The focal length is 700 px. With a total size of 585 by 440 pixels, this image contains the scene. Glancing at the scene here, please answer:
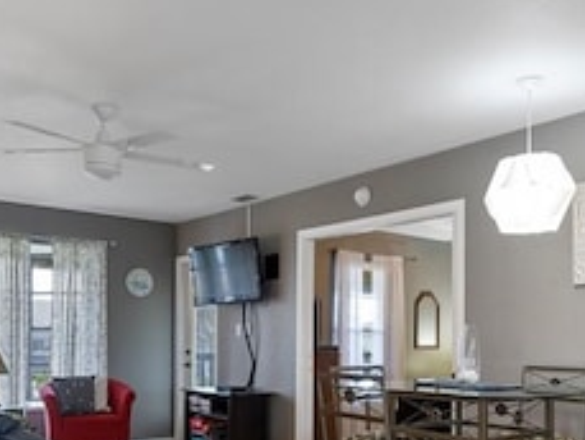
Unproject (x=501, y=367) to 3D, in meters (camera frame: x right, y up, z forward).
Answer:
(1.32, -0.93, 4.30)

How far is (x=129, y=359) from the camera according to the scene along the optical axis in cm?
763

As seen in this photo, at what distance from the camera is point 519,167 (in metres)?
3.28

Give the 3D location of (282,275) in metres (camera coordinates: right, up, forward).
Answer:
(-0.09, -0.54, 6.51)

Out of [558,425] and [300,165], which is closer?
[558,425]

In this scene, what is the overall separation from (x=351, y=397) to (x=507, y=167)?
1.32 m

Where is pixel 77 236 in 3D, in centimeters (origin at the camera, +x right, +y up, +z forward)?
(-222, -22, 745)

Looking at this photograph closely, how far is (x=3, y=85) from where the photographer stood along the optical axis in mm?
3927

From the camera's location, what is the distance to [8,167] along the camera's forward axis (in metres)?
5.70

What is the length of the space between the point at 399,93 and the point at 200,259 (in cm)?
379

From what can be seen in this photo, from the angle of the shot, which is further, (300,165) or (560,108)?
(300,165)

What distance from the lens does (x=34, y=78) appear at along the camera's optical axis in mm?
3809

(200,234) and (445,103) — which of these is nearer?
(445,103)

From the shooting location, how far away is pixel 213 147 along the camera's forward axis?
16.6ft

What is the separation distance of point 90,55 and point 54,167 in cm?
238

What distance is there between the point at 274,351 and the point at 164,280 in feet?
6.69

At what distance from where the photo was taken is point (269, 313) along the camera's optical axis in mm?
6642

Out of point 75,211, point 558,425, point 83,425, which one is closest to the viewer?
point 558,425

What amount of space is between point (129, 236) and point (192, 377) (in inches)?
67.2

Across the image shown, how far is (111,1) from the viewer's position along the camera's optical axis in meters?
3.00

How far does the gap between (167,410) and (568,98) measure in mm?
5687

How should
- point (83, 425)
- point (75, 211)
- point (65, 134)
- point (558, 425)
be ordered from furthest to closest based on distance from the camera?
1. point (75, 211)
2. point (83, 425)
3. point (65, 134)
4. point (558, 425)

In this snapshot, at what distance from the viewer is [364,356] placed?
754cm
